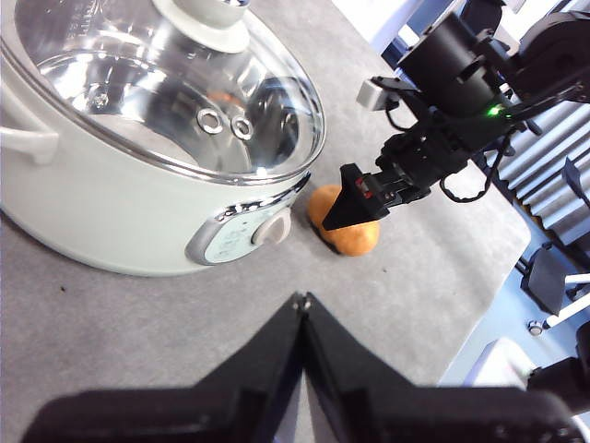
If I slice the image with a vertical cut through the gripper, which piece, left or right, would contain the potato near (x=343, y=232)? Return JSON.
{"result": "right"}
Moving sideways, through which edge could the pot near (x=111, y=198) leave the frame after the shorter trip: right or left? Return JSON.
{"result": "left"}
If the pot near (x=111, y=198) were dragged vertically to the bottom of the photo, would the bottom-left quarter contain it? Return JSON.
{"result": "yes"}
